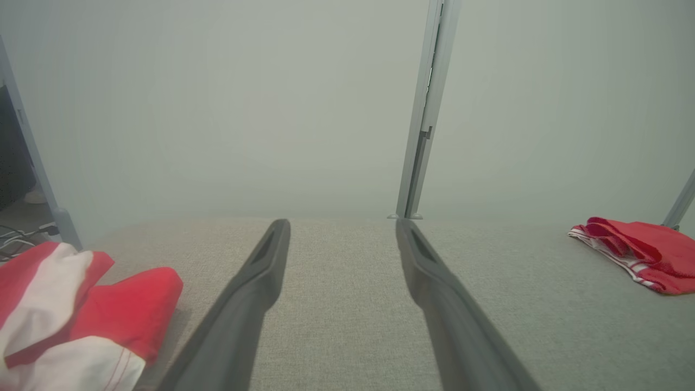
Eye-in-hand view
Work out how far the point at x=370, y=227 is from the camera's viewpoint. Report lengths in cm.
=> 44.7 cm
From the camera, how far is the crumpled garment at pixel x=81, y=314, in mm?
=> 183 mm
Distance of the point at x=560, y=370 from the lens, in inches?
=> 8.9 in
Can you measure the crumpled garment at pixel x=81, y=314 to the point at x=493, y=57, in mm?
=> 836 mm
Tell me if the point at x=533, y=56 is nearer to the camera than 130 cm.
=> yes
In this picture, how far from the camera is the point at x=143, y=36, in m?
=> 0.542 m
